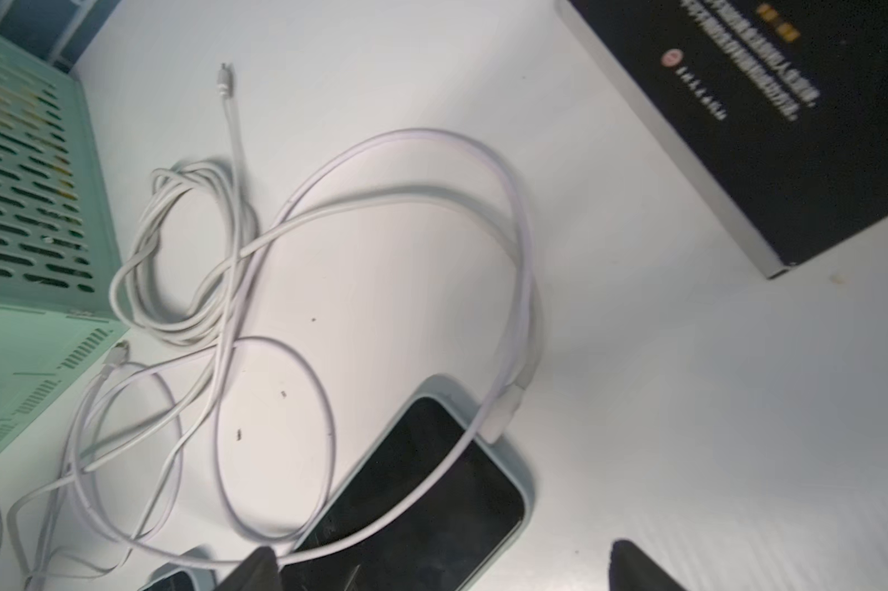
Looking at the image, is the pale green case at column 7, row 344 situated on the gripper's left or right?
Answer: Left.
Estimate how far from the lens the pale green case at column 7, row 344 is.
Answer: Roughly 26.9 cm.
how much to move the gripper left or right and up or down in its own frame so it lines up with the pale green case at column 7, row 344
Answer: Left: 31.0 cm; down: 3.2 cm.
